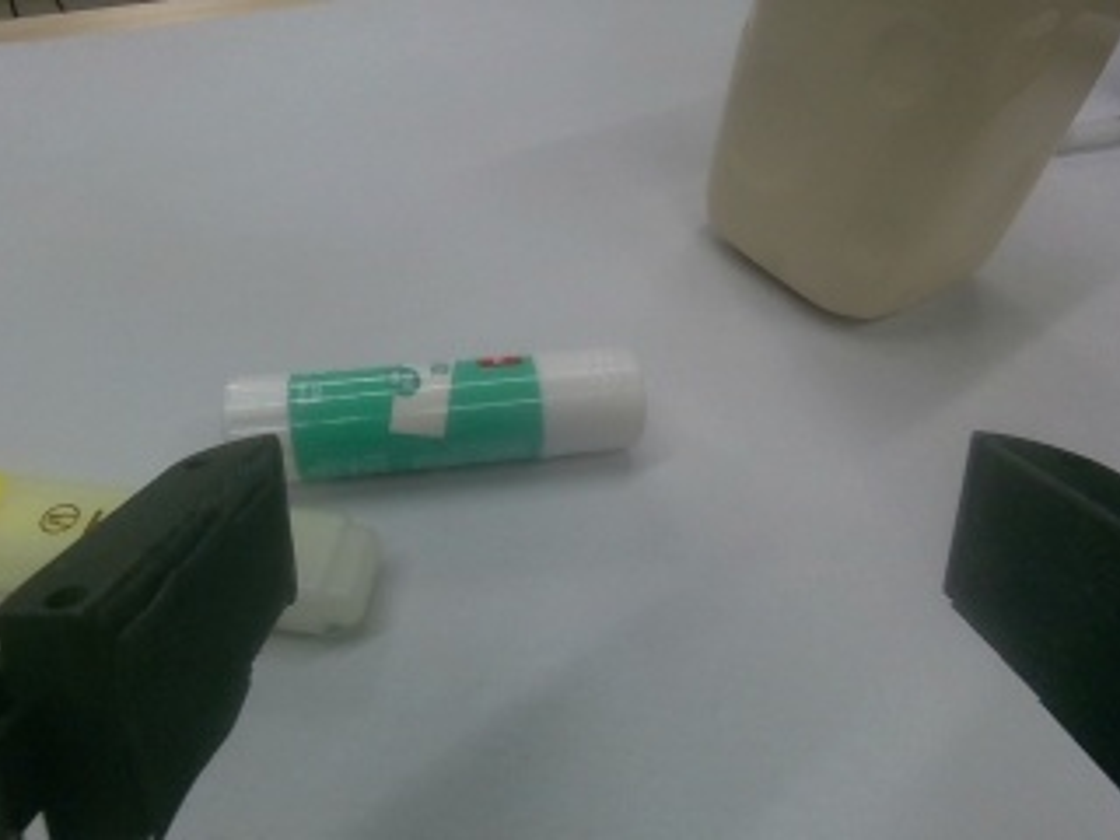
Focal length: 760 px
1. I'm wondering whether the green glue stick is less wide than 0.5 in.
No.
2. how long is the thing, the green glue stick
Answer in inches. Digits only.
3.7
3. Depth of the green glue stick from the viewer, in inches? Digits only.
6.8
